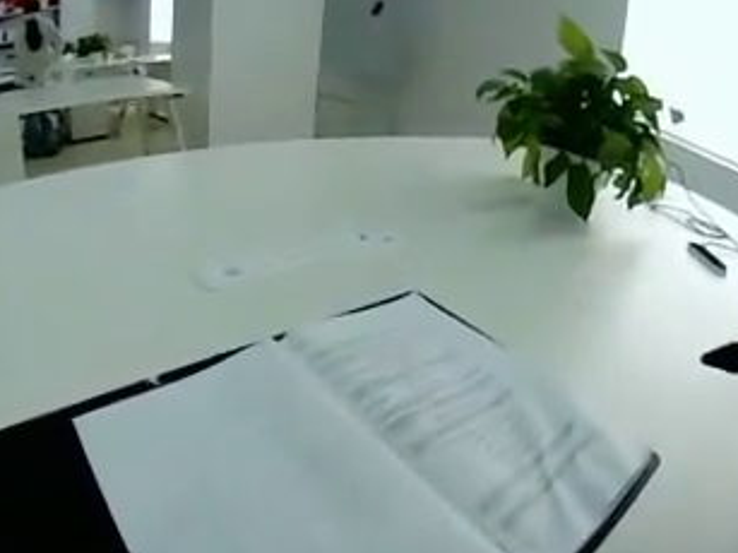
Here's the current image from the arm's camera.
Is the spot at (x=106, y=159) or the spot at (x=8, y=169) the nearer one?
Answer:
spot at (x=8, y=169)
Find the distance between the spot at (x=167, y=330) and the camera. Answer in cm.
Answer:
45
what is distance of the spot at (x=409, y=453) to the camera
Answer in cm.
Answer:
34
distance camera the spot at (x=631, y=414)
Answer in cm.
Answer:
42
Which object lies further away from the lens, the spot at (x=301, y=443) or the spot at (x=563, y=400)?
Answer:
spot at (x=563, y=400)
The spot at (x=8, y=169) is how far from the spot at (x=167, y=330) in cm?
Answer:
197
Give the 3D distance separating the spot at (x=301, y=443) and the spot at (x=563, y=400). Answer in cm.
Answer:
23
